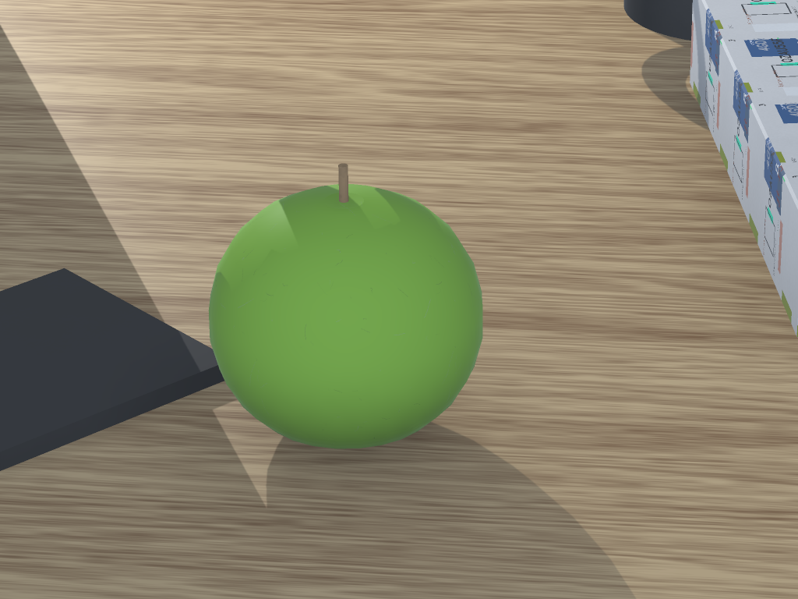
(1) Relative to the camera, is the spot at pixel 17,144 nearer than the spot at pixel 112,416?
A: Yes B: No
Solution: B
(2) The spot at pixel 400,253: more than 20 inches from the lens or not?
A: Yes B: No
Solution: A
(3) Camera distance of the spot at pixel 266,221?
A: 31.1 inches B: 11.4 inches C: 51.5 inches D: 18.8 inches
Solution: A
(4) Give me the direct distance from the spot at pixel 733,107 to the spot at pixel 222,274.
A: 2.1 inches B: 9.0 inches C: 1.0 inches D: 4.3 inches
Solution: B
